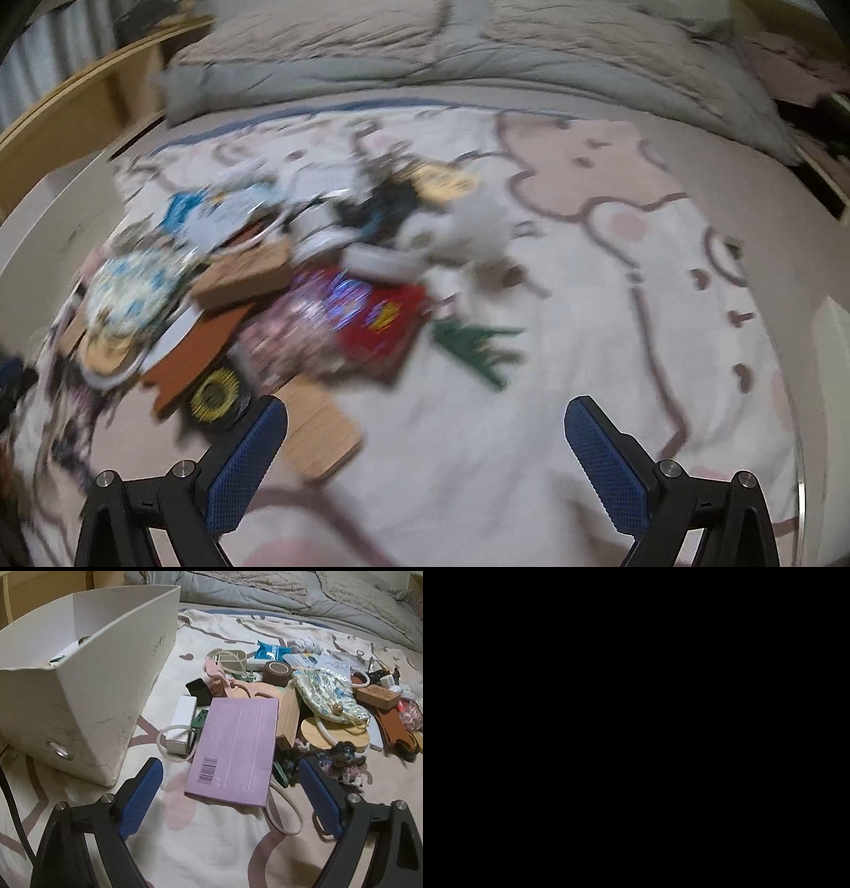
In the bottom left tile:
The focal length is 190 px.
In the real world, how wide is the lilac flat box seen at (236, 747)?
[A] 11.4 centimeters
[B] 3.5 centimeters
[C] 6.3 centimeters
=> C
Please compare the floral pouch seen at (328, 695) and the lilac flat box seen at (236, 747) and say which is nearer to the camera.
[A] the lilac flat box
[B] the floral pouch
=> A
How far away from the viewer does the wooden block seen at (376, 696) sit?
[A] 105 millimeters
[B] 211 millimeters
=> B
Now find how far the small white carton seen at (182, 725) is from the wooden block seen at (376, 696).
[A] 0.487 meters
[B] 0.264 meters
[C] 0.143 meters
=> B
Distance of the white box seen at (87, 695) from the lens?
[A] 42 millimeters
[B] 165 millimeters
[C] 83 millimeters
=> C
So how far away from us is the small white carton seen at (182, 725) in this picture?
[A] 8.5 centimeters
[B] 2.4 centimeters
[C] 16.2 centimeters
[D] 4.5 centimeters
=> C
